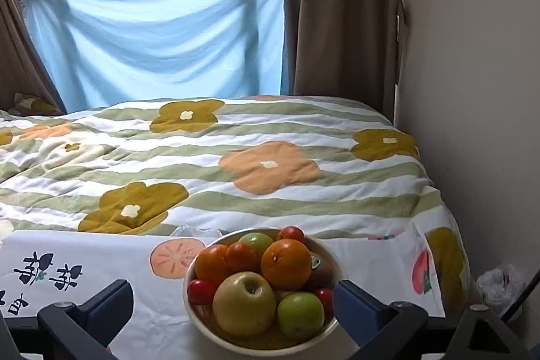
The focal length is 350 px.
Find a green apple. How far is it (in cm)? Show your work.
Pixel: (300, 315)
Endpoints: (277, 320), (324, 313)
Span in pixels = √((324 - 277)² + (320 - 313)²) = 48 px
Physical span ≈ 5.1 cm
Distance from the camera = focal length · physical span / span in pixels = 350 · 5.1 / 48 = 37.2 cm
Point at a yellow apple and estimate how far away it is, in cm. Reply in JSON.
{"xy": [244, 303], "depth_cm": 36.2}
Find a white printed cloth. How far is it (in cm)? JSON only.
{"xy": [151, 327], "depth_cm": 41.0}
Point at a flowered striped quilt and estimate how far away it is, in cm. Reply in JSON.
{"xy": [203, 162], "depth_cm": 106.6}
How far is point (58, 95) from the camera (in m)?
1.706
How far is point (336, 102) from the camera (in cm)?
139.9
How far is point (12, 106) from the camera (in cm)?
165.8
